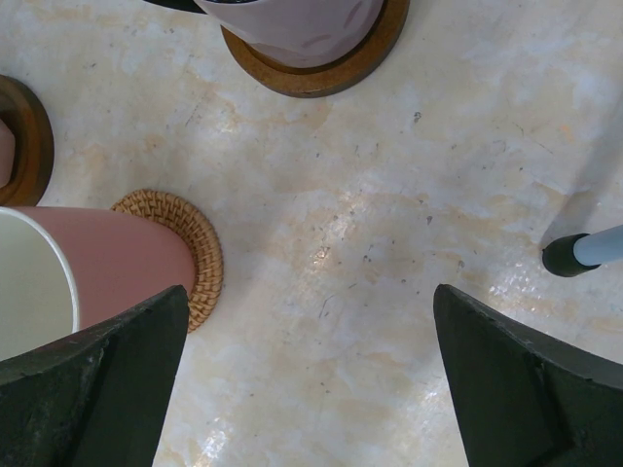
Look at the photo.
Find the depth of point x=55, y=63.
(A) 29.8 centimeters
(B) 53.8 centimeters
(A) 29.8 centimeters
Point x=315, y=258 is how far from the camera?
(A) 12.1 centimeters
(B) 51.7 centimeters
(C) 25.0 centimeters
(C) 25.0 centimeters
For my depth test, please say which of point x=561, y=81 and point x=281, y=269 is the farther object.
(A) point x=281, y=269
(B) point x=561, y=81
(A) point x=281, y=269
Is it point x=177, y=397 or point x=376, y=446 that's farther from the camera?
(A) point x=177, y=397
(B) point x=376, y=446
(A) point x=177, y=397
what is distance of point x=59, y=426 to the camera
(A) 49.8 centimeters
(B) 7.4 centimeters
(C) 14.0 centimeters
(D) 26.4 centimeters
(B) 7.4 centimeters
